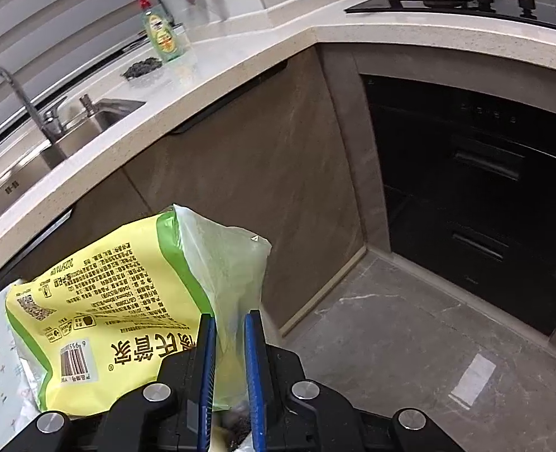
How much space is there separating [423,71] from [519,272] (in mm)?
521

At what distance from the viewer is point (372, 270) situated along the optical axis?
115.3 centimetres

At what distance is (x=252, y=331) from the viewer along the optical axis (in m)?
0.10

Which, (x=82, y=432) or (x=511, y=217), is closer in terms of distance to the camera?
(x=82, y=432)

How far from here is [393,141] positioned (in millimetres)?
778

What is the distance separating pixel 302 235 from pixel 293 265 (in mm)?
86

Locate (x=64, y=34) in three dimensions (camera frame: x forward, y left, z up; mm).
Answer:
(823, 651, 625)

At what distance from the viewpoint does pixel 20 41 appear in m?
0.73

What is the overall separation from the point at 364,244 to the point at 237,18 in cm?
81.4

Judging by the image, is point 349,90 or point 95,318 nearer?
point 95,318

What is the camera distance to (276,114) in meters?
0.72

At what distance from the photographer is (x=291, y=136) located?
2.528 ft

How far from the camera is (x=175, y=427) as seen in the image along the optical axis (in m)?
0.07

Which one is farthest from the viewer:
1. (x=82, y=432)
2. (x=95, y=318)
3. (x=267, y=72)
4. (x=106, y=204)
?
(x=267, y=72)

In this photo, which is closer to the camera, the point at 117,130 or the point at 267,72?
the point at 117,130

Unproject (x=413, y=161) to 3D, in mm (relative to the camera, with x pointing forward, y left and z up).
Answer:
(776, -326, 153)

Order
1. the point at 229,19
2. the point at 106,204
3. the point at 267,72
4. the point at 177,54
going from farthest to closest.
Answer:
1. the point at 177,54
2. the point at 229,19
3. the point at 267,72
4. the point at 106,204

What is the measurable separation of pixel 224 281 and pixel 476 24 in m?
0.61

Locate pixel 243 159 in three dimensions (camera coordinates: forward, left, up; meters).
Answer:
(0.706, 0.070, 0.138)

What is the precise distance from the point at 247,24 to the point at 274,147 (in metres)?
0.38

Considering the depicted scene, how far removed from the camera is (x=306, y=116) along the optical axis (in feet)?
2.56

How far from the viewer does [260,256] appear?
0.462ft

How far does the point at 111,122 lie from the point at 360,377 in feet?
3.22
